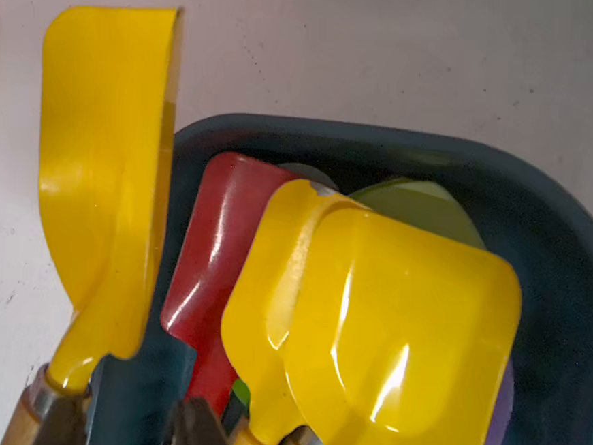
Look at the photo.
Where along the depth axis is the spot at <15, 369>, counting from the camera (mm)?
Approx. 285 mm
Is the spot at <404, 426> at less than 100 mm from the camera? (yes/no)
No
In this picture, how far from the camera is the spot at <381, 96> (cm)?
Approx. 24.3 cm
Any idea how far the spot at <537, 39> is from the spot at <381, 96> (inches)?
Approx. 2.4 in
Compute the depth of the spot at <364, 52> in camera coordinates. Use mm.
Approx. 245 mm
